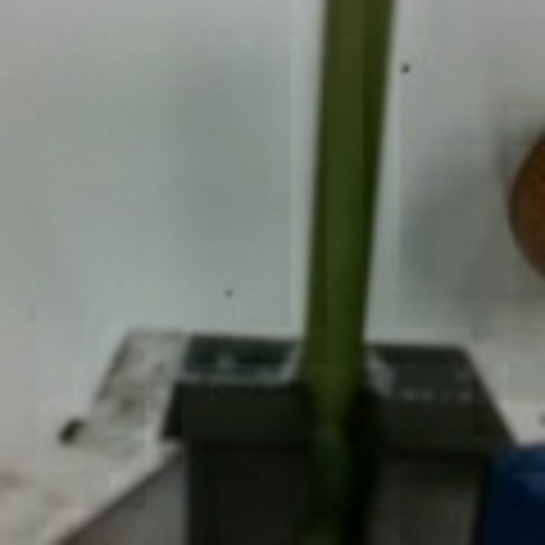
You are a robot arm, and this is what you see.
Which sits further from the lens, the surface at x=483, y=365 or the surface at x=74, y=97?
The surface at x=483, y=365.

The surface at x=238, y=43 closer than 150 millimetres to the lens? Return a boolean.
False

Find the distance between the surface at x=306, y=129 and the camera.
284 millimetres.

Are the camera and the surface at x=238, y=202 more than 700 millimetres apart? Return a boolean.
False

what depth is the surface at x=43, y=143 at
281 millimetres.

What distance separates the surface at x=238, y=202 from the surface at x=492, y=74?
116 millimetres.

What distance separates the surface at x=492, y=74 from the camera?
280 millimetres.

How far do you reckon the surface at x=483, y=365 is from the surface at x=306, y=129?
146 millimetres.

